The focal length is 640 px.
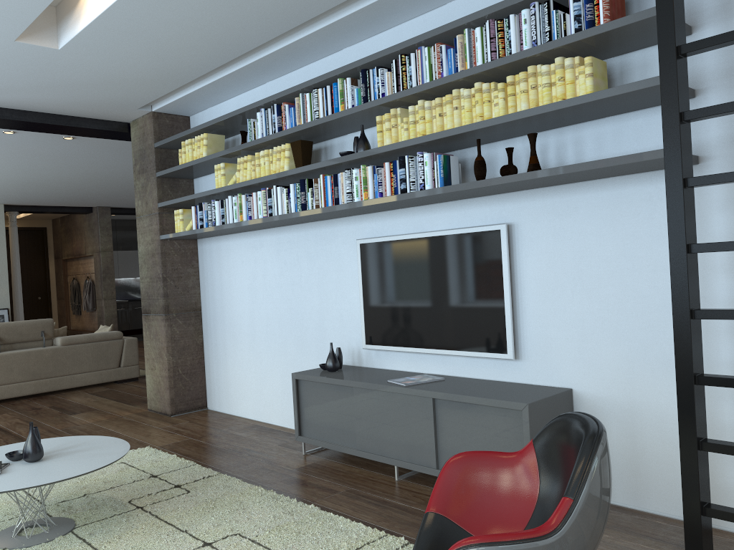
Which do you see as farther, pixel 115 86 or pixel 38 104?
pixel 38 104

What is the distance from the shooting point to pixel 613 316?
3.36 meters

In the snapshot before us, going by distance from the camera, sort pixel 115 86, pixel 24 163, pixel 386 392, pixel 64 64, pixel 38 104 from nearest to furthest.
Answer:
pixel 386 392 → pixel 64 64 → pixel 115 86 → pixel 38 104 → pixel 24 163

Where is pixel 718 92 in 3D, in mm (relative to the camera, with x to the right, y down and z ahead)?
(1628, -844, 2942)

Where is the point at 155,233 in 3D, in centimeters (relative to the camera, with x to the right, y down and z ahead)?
(-209, -41, 627)

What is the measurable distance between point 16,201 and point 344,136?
967 centimetres

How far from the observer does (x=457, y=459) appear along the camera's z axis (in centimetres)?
236

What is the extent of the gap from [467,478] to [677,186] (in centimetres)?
144

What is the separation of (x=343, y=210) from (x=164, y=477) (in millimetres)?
2157

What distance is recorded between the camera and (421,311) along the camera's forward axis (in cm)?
425

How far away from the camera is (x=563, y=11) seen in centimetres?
323

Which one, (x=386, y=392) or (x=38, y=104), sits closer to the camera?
(x=386, y=392)

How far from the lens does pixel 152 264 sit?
635 cm

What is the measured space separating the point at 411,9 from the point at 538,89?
1279 mm

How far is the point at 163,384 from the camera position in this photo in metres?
6.30

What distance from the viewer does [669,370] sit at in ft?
10.4

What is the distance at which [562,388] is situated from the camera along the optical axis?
3568mm

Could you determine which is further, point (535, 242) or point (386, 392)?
point (386, 392)

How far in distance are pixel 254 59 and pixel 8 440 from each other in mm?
3971

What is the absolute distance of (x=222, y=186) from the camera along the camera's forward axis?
215 inches

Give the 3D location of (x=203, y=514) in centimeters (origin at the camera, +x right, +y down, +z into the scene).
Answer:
(-92, 134, 355)

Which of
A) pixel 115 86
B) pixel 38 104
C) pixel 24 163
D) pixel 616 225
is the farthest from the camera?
pixel 24 163

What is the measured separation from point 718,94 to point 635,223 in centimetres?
70
